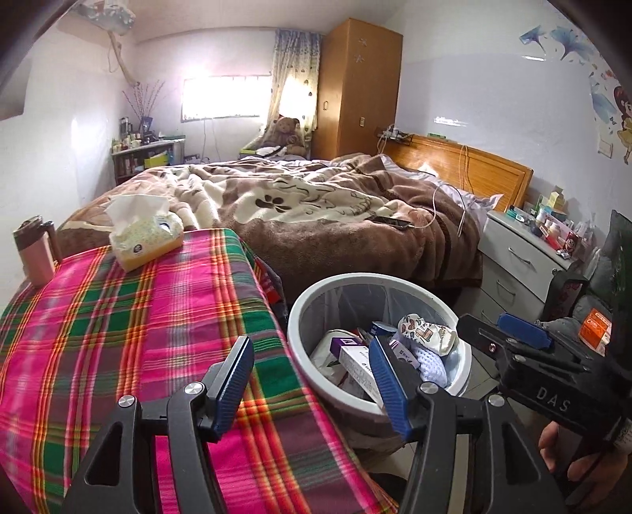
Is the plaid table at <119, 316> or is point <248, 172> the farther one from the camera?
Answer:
point <248, 172>
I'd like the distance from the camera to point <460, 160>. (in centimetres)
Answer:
roughly 118.1cm
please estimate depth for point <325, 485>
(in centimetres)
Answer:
roughly 13.7cm
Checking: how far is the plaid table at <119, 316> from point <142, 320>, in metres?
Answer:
roughly 0.043m
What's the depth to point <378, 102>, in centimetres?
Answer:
roughly 172.6cm
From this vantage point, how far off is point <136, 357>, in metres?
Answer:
roughly 0.210m
